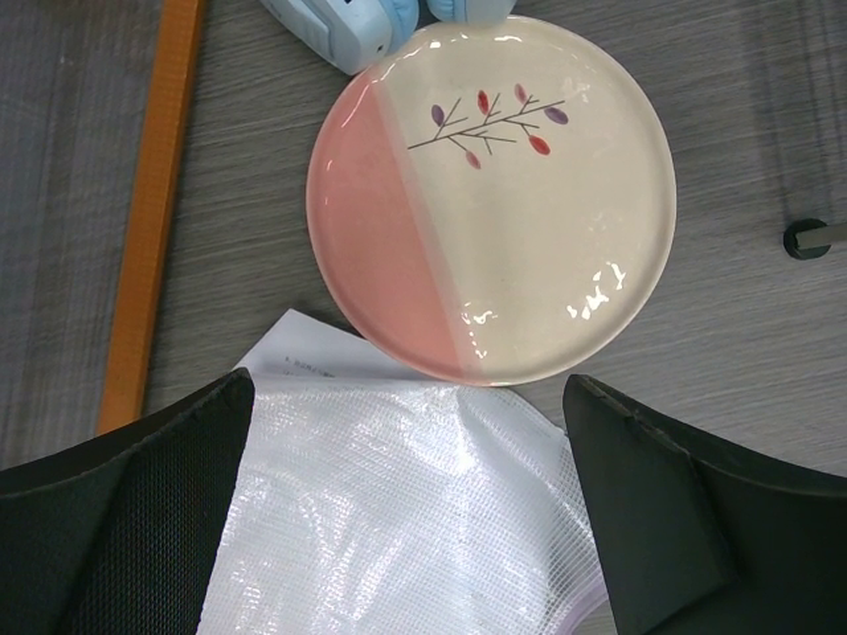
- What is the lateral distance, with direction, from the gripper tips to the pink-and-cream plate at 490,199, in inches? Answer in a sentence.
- The left/right gap between the gripper fingers and the pink-and-cream plate at 490,199 measures 1.7 in to the right.
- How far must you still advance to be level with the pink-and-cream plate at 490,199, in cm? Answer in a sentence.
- For the fingertips to be even with the pink-and-cream plate at 490,199, the arm must advance 16.7 cm.
